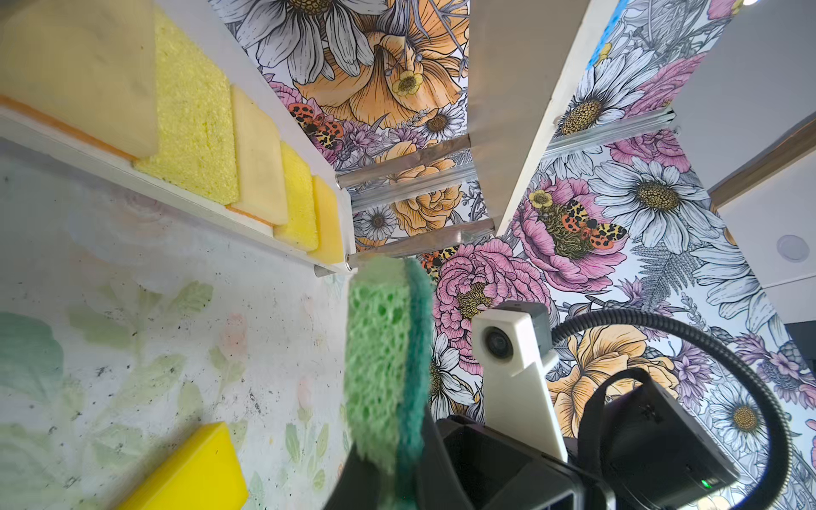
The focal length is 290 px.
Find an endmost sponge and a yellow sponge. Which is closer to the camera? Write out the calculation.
Endmost sponge: pixel (330, 253), depth ≈ 41.1 cm
Yellow sponge: pixel (298, 232), depth ≈ 33.8 cm
Depths: 33.8 < 41.1
Closer: yellow sponge
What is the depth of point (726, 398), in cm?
62.1
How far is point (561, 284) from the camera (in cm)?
75.6
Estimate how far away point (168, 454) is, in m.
0.228
